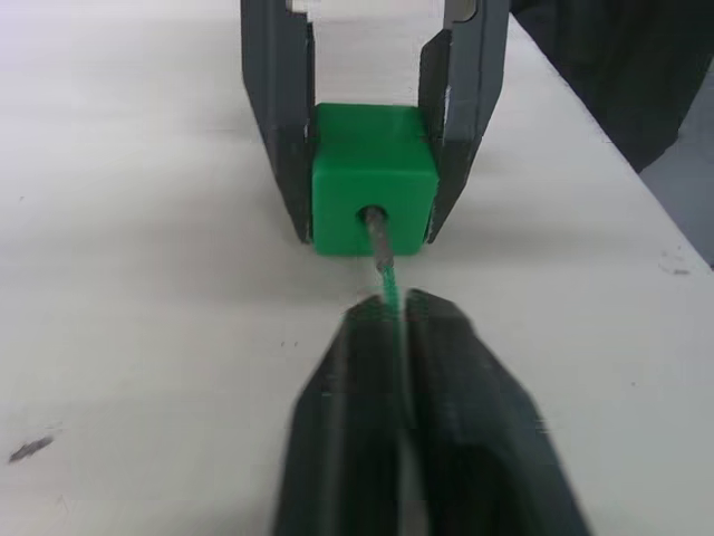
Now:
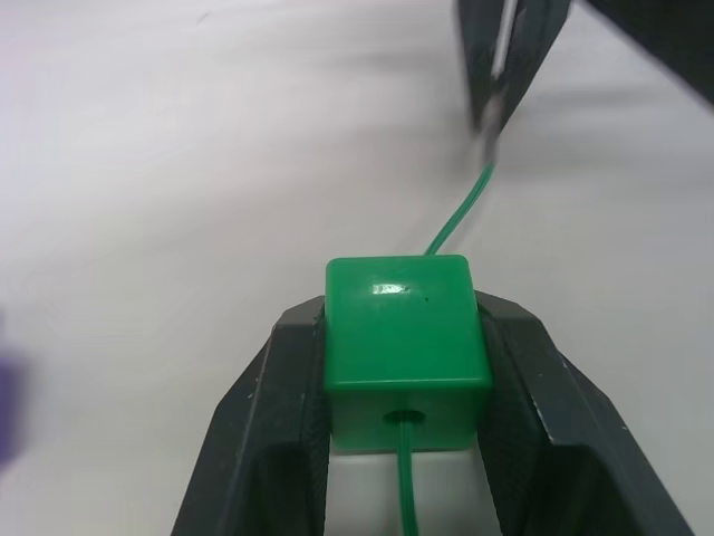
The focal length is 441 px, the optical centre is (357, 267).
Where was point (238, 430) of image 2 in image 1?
on the gripper
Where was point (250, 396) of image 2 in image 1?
on the gripper
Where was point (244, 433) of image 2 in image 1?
on the gripper
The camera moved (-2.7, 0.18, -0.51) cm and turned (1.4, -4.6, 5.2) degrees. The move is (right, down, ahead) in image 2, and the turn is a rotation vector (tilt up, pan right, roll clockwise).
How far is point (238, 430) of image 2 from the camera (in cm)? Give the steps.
Same point in image 1: it moves with the camera, so can't triangulate
Estimated depth: about 6.1 cm
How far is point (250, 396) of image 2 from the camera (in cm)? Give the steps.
Same point in image 1: it moves with the camera, so can't triangulate
Estimated depth: about 6.5 cm
